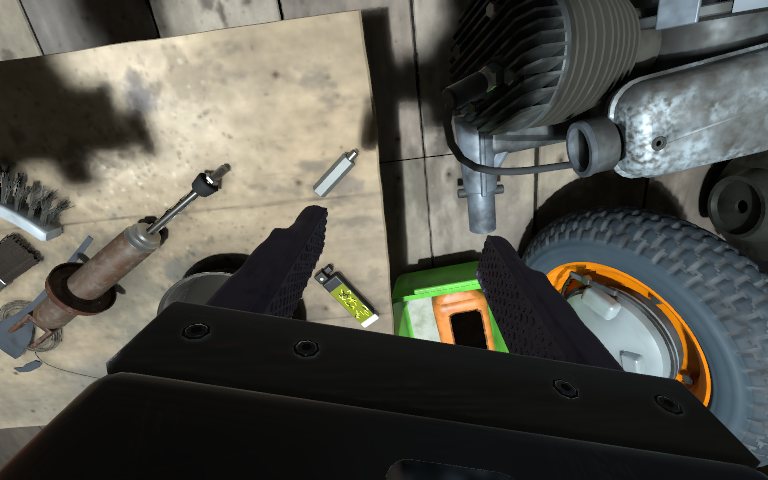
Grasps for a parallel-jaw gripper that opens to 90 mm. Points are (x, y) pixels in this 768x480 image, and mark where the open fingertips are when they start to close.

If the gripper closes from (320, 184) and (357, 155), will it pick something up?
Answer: No

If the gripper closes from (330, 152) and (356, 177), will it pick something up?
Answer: Yes

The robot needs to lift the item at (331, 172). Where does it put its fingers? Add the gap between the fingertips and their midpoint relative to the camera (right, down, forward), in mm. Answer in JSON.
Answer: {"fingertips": [[323, 157], [351, 184]], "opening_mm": 37, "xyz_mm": [-46, -68, 351]}

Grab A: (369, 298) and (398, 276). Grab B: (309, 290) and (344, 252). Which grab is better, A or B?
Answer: B

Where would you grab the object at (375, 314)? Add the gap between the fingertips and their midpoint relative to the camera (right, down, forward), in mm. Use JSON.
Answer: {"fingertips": [[333, 304], [362, 282]], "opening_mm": 45, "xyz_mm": [-41, 61, 404]}

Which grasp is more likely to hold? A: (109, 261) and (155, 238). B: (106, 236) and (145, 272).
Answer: B

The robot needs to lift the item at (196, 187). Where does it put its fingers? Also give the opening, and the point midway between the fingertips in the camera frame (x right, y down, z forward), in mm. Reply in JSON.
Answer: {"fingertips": [[139, 209], [174, 250]], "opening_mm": 52, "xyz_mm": [-238, -10, 373]}

